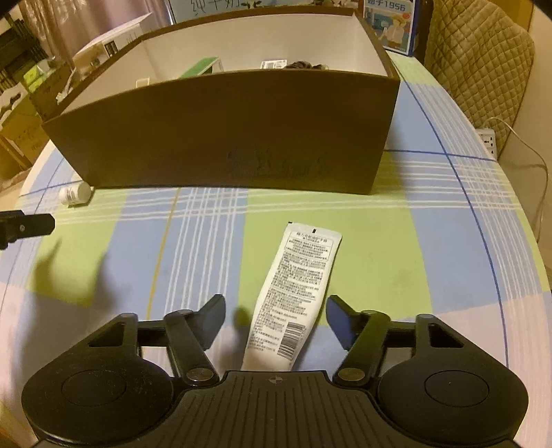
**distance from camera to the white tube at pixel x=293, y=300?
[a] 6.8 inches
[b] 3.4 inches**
a

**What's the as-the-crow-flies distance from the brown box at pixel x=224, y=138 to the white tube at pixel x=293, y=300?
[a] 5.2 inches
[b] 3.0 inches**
a

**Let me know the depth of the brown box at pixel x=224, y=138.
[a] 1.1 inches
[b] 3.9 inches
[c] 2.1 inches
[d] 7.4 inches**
d

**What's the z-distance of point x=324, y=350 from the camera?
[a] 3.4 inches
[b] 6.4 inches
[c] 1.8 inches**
b

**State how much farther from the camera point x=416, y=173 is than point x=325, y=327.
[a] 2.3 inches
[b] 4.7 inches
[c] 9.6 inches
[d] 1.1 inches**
a

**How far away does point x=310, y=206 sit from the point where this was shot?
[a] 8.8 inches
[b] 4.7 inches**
a

